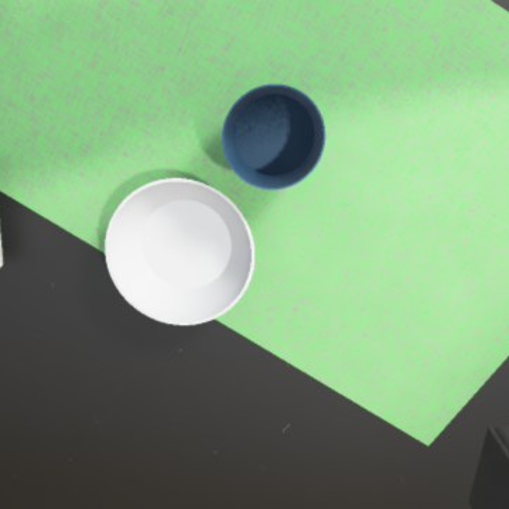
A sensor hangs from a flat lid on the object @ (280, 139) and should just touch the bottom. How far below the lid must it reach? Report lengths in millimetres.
67

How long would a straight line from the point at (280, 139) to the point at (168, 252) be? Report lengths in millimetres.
151

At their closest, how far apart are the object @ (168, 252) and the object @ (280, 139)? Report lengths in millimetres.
25

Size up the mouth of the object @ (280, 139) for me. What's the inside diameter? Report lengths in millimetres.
76

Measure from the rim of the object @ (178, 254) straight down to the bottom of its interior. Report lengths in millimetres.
35

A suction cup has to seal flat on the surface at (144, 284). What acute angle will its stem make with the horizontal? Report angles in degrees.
34

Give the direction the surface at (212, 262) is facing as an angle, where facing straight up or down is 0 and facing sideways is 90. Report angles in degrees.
0

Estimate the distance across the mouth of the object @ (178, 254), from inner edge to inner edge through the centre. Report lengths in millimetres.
132

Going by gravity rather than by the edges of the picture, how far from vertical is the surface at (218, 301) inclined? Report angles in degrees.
30

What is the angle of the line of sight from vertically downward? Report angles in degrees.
16

